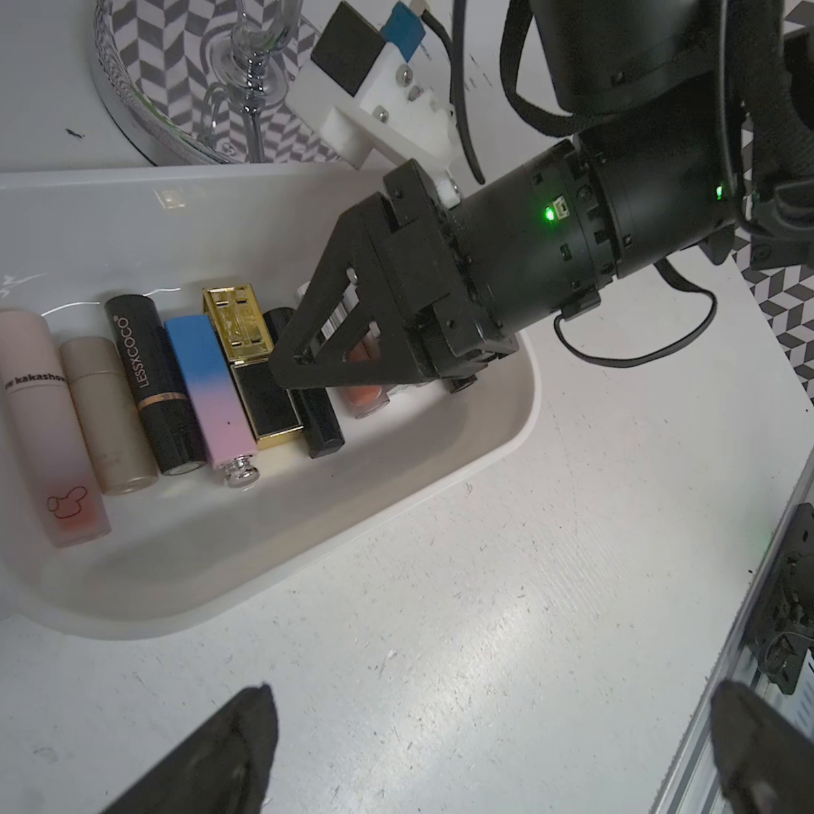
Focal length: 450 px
Prompt: The gripper should point straight at the white shallow glossy storage box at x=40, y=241. How far must it move in each in-plane direction?
Options: right by 18 cm; down by 7 cm | left by 18 cm; down by 7 cm | right by 18 cm; up by 7 cm | left by 18 cm; up by 7 cm
Response: left by 18 cm; up by 7 cm

Prompt: Quick one: depth of the white shallow glossy storage box?
Options: 9 cm | 19 cm | 39 cm | 4 cm
Response: 19 cm

